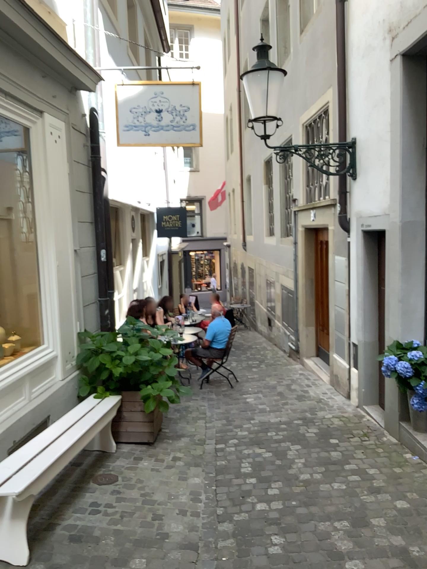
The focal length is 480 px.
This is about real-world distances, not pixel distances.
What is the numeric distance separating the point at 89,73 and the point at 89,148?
2.85 ft

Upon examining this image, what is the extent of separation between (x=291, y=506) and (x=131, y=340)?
2.13 m

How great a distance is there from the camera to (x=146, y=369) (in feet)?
15.2

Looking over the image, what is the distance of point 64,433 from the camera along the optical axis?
127 inches

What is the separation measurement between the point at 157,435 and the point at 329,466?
166cm

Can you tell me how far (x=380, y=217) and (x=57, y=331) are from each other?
3.11 m

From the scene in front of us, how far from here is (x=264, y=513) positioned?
3129mm

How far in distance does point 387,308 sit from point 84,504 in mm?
2995

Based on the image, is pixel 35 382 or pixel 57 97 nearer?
pixel 35 382

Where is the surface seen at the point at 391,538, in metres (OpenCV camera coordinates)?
(1.02, 1.47, 2.74)

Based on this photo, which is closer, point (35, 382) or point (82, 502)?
point (82, 502)

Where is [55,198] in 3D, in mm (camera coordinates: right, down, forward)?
(-1355, -726, 4074)

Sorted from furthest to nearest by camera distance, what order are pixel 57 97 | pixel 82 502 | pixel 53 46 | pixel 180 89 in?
pixel 180 89 > pixel 57 97 > pixel 53 46 > pixel 82 502

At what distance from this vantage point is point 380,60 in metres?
4.28

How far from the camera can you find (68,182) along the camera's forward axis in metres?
4.35

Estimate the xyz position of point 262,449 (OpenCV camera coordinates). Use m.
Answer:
(0.43, 1.48, 4.25)

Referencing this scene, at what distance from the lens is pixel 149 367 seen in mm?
4590

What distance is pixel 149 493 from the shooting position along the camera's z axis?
3.45 meters

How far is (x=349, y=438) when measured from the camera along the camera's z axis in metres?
4.38

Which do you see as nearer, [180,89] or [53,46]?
[53,46]

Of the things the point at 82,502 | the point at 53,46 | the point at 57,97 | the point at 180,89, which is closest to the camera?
the point at 82,502

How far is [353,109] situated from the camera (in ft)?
16.3

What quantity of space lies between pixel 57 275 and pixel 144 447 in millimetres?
1728
